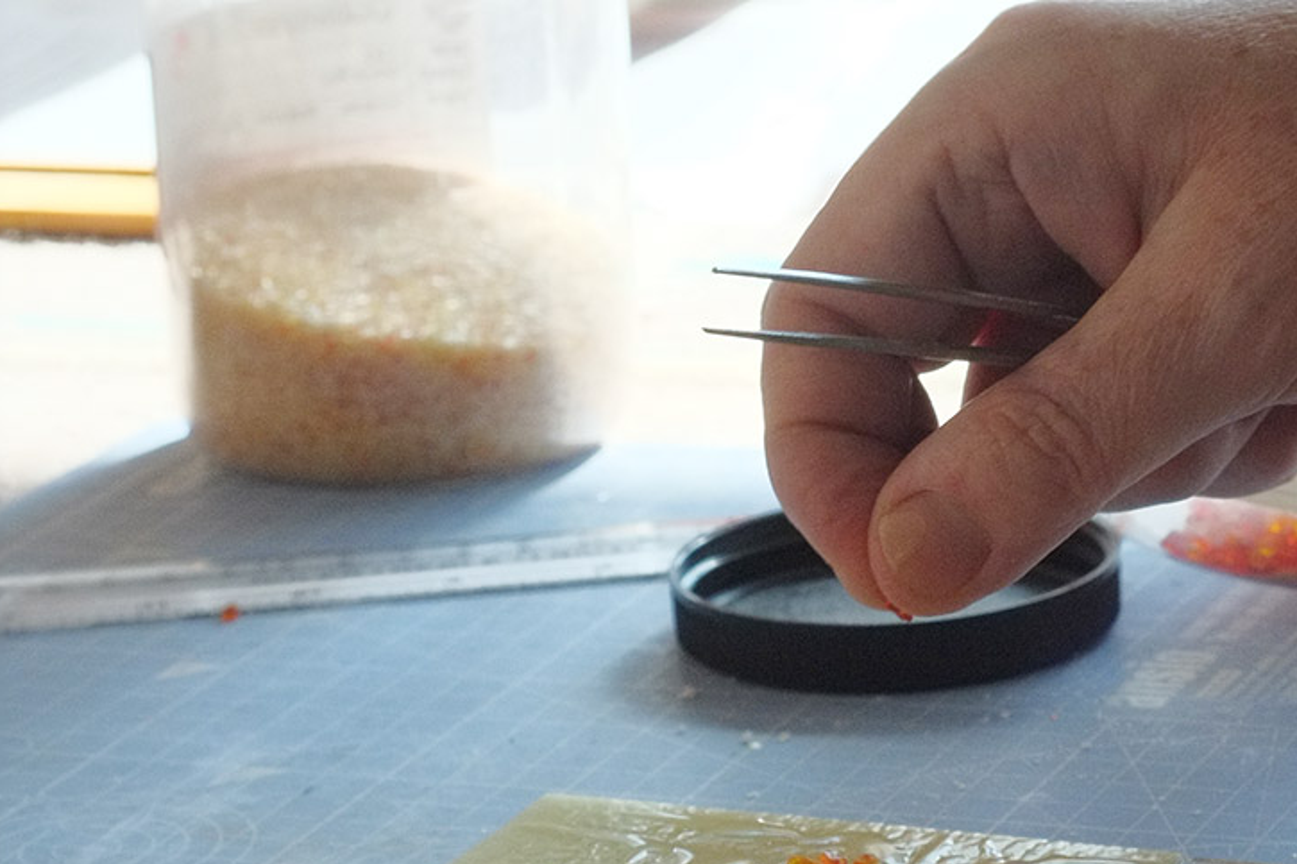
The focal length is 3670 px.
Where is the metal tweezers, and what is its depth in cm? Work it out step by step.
Pixel: (900, 290)
Edges: (703, 330), (1077, 321)
Apparent size = sqrt((1077 - 703)^2 + (330 - 321)^2) = 374 px
True size ≈ 6.4 cm
Distance = focal length * true size / apparent size = 3670 * 6.4 / 374 = 62.8 cm
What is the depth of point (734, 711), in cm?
75.8
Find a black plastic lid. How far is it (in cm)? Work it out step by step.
Pixel: (864, 646)
Edges: (671, 609), (1110, 621)
Apparent size = sqrt((1110 - 671)^2 + (621 - 609)^2) = 439 px
True size ≈ 9.2 cm
Distance = focal length * true size / apparent size = 3670 * 9.2 / 439 = 76.9 cm
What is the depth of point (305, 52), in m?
0.850
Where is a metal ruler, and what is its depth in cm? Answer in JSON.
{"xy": [328, 578], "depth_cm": 83.8}
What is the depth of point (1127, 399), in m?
0.601
